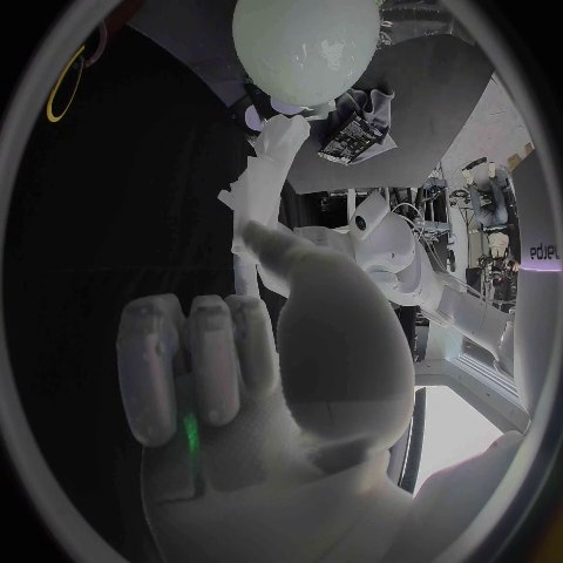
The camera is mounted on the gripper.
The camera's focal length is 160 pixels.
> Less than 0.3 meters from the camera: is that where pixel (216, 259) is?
no
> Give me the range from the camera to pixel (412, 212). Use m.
around 0.616 meters
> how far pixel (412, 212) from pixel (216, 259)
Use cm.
around 99.4 centimeters
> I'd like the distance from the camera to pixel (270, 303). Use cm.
around 107.1 centimeters
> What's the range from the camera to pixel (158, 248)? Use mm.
around 414 millimeters
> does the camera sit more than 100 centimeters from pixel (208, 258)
no
